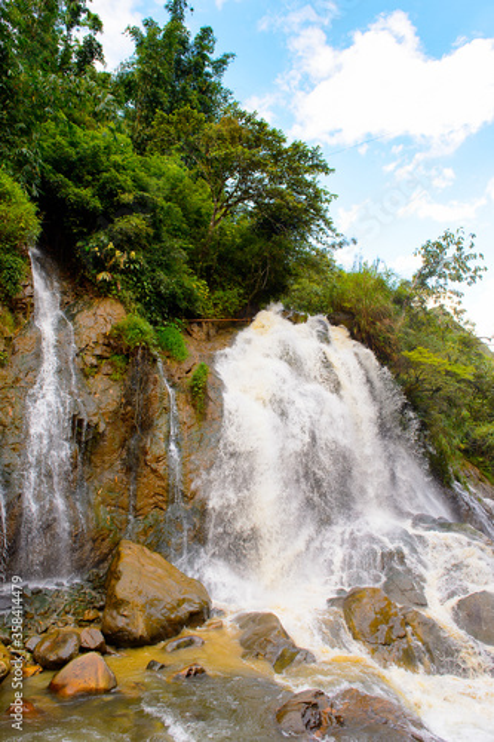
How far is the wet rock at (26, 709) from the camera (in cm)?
364.1
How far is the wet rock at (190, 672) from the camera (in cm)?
448.8
